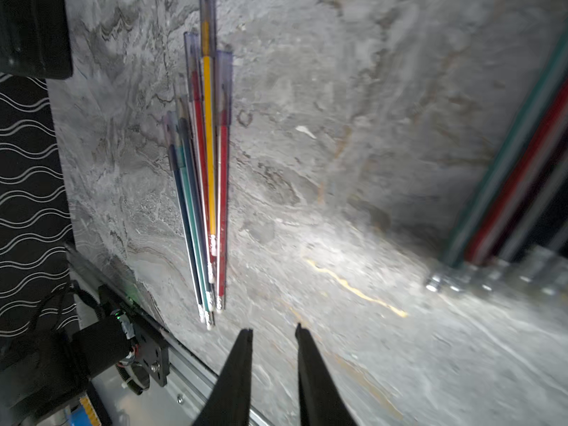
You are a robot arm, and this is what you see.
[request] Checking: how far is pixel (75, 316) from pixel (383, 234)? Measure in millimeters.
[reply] I get 732 millimeters.
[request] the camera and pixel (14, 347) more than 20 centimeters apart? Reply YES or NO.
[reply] YES.
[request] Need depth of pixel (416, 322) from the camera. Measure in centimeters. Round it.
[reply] 13 centimeters from the camera.
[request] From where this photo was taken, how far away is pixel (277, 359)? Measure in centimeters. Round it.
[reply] I'd say 20 centimeters.
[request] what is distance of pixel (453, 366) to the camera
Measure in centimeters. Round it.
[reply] Roughly 12 centimeters from the viewpoint.
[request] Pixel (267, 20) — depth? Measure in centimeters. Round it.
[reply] Somewhere near 14 centimeters.
